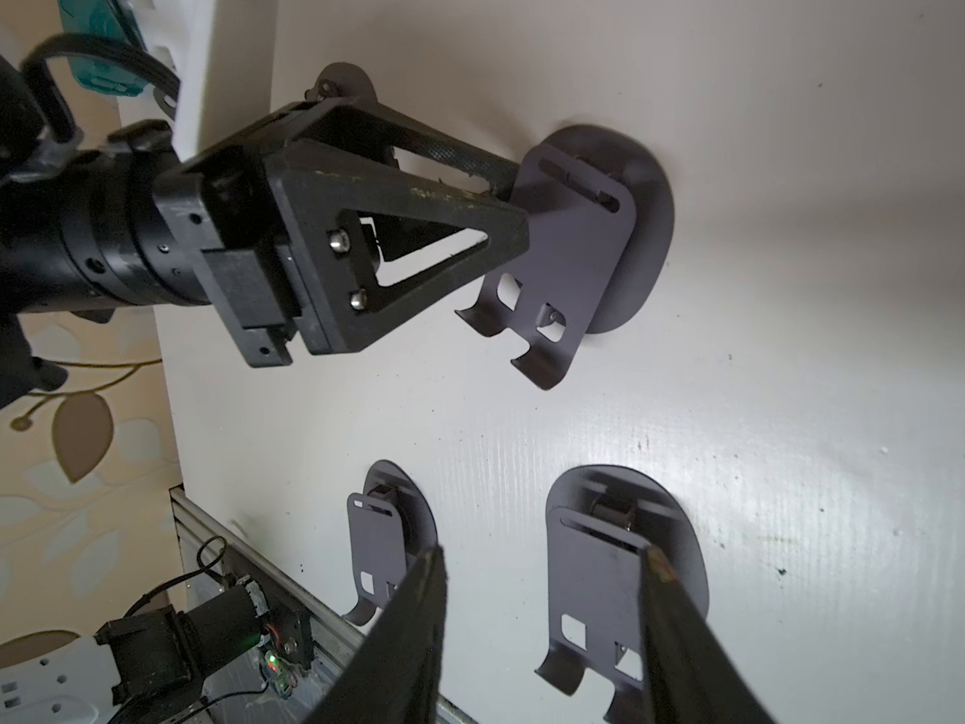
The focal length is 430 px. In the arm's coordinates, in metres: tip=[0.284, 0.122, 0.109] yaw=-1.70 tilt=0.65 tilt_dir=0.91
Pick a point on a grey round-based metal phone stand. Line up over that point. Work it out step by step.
Grey round-based metal phone stand: at (613, 513)
Spot straight below the gripper: (682, 424)
Offset right in the picture ≈ -0.027 m
Offset up in the picture ≈ -0.043 m
Picture right, in the arm's axes = (cos(yaw), sin(yaw)) = (cos(-1.70), sin(-1.70)) = (-0.129, -0.992)
Picture up, in the arm's axes = (-sin(yaw), cos(yaw)) = (0.992, -0.129)
Move = offset right × picture right + offset up × picture up = -0.027 × (-0.129, -0.992) + (-0.043) × (0.992, -0.129) = (-0.039, 0.032) m
New position = tip + move = (0.284, 0.122) + (-0.039, 0.032) = (0.245, 0.154) m
Distance to move = √((-0.039)² + 0.032²) = 0.050 m
Already lined up (within 0.02 m)? 0.050 ≥ 0.02, so no
